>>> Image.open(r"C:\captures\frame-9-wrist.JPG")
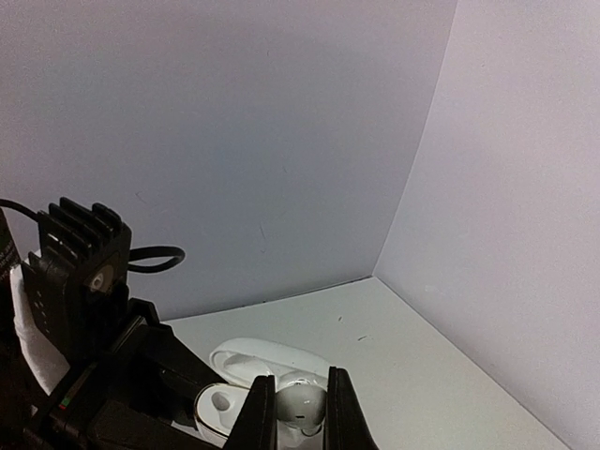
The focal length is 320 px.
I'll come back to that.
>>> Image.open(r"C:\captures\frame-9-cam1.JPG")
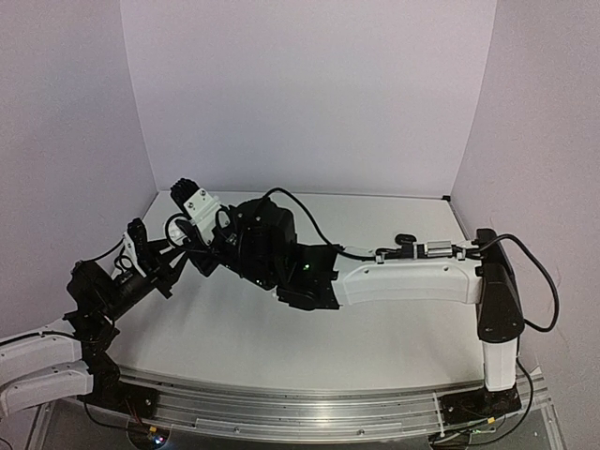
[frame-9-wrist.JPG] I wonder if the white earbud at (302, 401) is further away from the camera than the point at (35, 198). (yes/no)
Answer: No.
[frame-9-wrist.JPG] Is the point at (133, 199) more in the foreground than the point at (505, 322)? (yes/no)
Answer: Yes.
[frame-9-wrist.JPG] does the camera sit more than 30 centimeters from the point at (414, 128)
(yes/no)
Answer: Yes.
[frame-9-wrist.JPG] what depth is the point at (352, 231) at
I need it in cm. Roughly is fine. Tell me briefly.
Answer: The depth of the point at (352, 231) is 69 centimeters.
